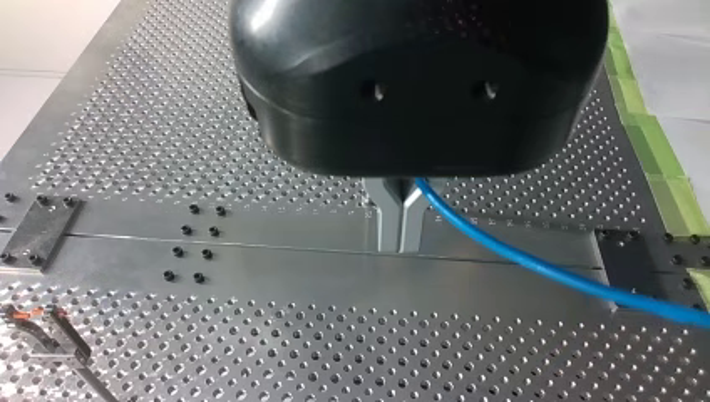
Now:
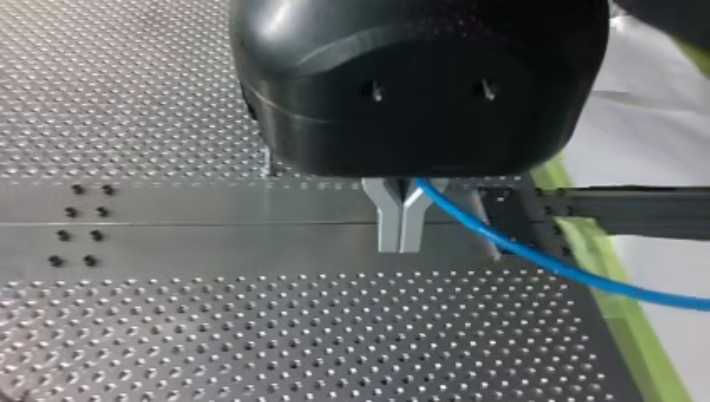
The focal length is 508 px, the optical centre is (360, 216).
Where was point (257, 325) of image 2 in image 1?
[345, 358]
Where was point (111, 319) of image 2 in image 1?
[212, 336]
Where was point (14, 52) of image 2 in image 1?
[152, 79]
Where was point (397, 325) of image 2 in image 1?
[491, 375]
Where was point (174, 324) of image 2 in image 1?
[268, 347]
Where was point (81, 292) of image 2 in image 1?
[188, 307]
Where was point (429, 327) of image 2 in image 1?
[527, 381]
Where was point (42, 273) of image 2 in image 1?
[157, 287]
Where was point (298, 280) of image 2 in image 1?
[390, 315]
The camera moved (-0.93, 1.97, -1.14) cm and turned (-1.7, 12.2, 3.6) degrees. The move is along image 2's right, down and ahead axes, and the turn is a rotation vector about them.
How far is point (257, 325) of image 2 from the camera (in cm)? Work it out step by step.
Match in image 1: (345, 358)
Lens distortion: small
Corrected for the turn = (345, 358) rotated by (1.7, -12.2, -3.6) degrees = (244, 350)
Parallax in y = 350 - 325 = 25 px
Pixels from centre = 350 - 216 = 134 px
Depth = (focal length * move down - pixels from centre * move ahead) / parallax = (508 * 1.97 - 134 * (-1.14)) / 25 = (1000.76 - (-152.76)) / 25 = 1153.52 / 25 = 46.1 cm
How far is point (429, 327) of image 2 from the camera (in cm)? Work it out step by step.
Match in image 1: (527, 381)
Lens distortion: small
Corrected for the turn = (527, 381) rotated by (1.7, -12.2, -3.6) degrees = (421, 350)
Parallax in y = 350 - 327 = 23 px
Pixels from centre = 350 - 216 = 134 px
Depth = (focal length * move down - pixels from centre * move ahead) / parallax = (508 * 1.97 - 134 * (-1.14)) / 23 = (1000.76 - (-152.76)) / 23 = 1153.52 / 23 = 50.2 cm
